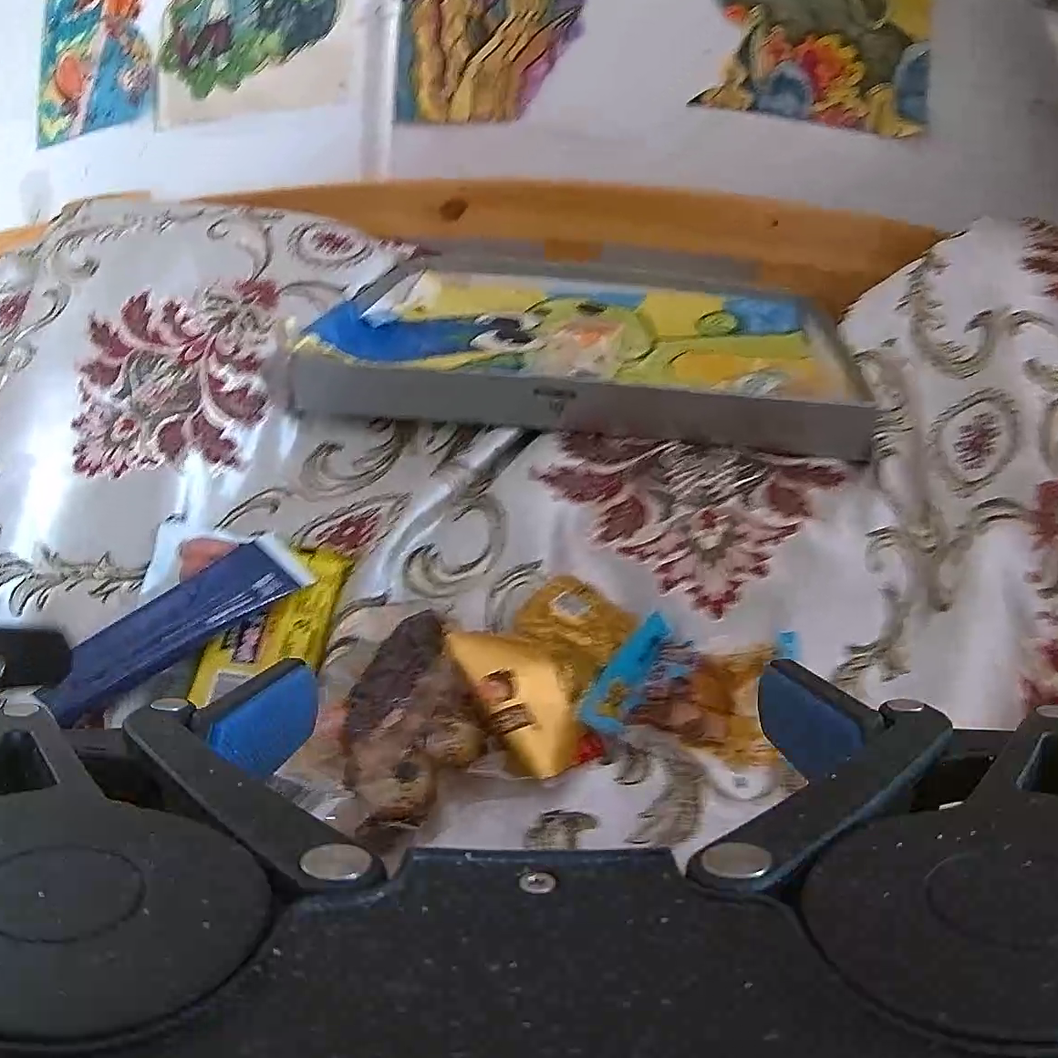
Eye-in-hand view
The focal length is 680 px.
Please estimate the real-world length of the gold packet at pixel (517, 685), taking its longest visible dimension.
Answer:
It's about 0.056 meters long.
ok so the gold packet at pixel (517, 685) and the shallow grey box at pixel (329, 384), which one is further away from the camera in this shot
Answer:
The more distant is the shallow grey box.
